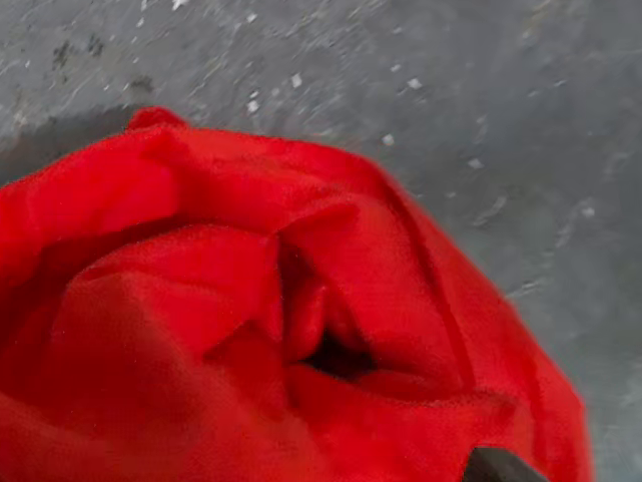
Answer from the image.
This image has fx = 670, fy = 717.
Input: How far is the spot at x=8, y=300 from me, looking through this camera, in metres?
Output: Approx. 0.221 m.
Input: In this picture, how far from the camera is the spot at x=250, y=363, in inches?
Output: Approx. 8.8 in.
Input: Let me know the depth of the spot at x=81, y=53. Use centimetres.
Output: Approx. 32.8 cm.
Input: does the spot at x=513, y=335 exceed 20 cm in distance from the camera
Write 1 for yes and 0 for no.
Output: 1
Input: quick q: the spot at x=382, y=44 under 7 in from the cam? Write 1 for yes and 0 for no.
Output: 0
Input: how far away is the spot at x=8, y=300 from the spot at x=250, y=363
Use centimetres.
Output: Approx. 8.5 cm.
